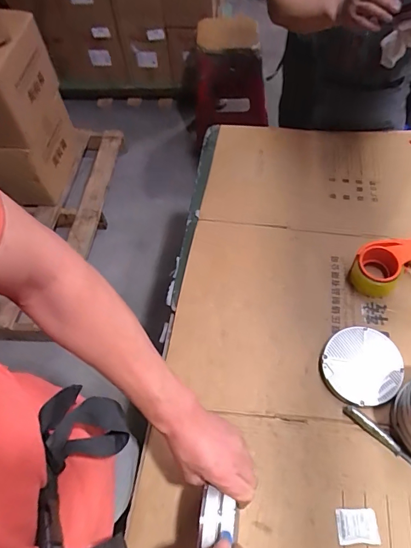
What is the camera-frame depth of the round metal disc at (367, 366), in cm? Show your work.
Opposite edges: (319, 366), (404, 366)
True size across the view ≈ 14.9 cm
Size in pixels = 404 − 319 = 85 px
Focal length ≈ 400 px
Distance = focal length × true size ÷ size in pixels = 400 × 14.9 ÷ 85 = 70.1 cm
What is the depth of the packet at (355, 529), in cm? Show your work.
Opposite edges: (336, 527), (378, 527)
True size across the view ≈ 6.0 cm
Size in pixels = 378 − 336 = 42 px
Distance = focal length × true size ÷ size in pixels = 400 × 6.0 ÷ 42 = 57.1 cm
